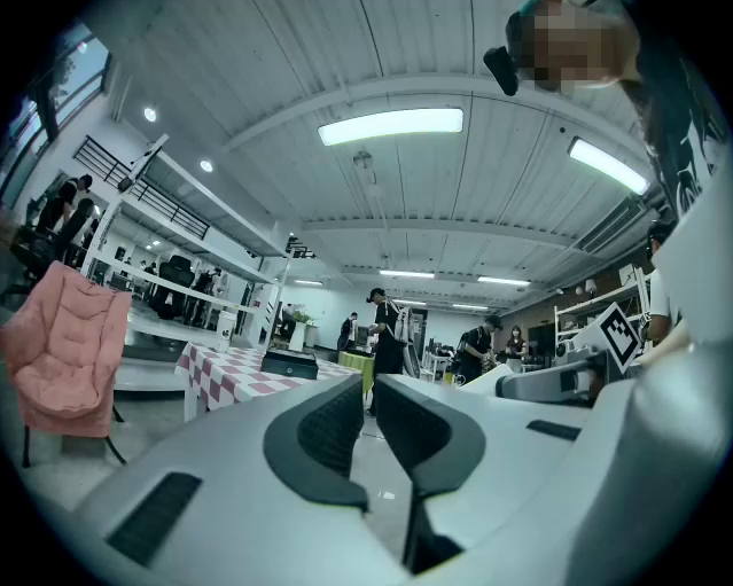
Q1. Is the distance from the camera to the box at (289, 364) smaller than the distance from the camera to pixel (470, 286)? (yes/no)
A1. yes

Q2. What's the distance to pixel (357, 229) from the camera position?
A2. 2.83 m

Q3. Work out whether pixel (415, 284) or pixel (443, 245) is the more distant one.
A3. pixel (415, 284)

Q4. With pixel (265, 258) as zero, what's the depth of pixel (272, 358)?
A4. -1.73 m

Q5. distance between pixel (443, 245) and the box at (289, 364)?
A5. 3.30 m

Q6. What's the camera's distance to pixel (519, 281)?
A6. 2.92 m

